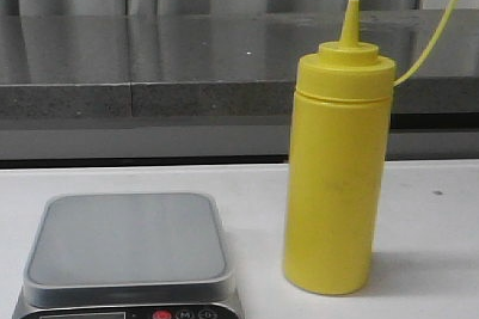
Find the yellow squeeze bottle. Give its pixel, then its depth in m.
(344, 92), 0.368 m
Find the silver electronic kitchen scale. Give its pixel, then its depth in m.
(127, 301), 0.378 m
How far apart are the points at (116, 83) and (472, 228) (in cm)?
37.3
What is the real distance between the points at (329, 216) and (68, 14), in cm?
100.5
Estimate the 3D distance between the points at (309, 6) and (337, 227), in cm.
97.6
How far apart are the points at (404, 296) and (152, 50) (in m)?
0.928
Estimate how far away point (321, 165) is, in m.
0.389
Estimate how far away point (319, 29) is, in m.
1.268
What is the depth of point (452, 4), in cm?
118.7
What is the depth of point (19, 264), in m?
0.468
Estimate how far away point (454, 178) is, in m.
0.610
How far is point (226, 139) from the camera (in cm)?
67.2
